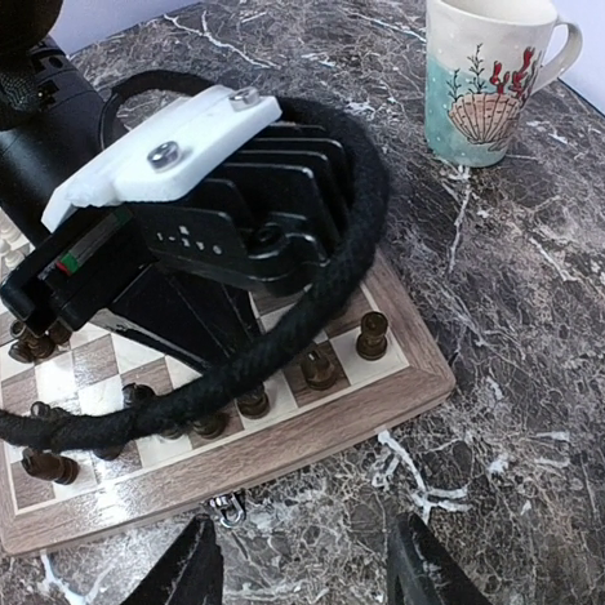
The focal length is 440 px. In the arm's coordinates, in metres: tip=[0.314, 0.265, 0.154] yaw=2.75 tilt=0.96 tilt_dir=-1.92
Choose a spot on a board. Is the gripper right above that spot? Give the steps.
Board: at (161, 476)
Going straight down, the gripper lands at: (323, 536)
Gap right in the image ≈ -0.085 m
Gap up in the image ≈ 0.029 m
Image right, in the arm's axes = (cos(yaw), sin(yaw)) = (cos(2.75), sin(2.75)) = (-0.924, 0.382)
Image up, in the arm's axes = (-sin(yaw), cos(yaw)) = (-0.382, -0.924)
Move = gap right · image right + gap up · image up = -0.085 · (-0.924, 0.382) + 0.029 · (-0.382, -0.924) = (0.067, -0.059) m
New position = tip + move = (0.314, 0.265) + (0.067, -0.059) = (0.381, 0.206) m
Length of the move = √(0.067² + (-0.059)²) = 0.089 m
Lined up (within 0.02 m)? 0.089 ≥ 0.02, so no
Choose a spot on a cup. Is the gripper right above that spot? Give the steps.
Cup: at (485, 44)
Going straight down, the gripper lands at: (323, 536)
Gap right in the image ≈ 0.115 m
Gap up in the image ≈ 0.257 m
Image right, in the arm's axes = (cos(yaw), sin(yaw)) = (cos(2.75), sin(2.75)) = (-0.924, 0.382)
Image up, in the arm's axes = (-sin(yaw), cos(yaw)) = (-0.382, -0.924)
Move = gap right · image right + gap up · image up = 0.115 · (-0.924, 0.382) + 0.257 · (-0.382, -0.924) = (-0.204, -0.194) m
New position = tip + move = (0.314, 0.265) + (-0.204, -0.194) = (0.110, 0.071) m
Length of the move = √((-0.204)² + (-0.194)²) = 0.282 m
Lined up (within 0.02 m)? 0.282 ≥ 0.02, so no
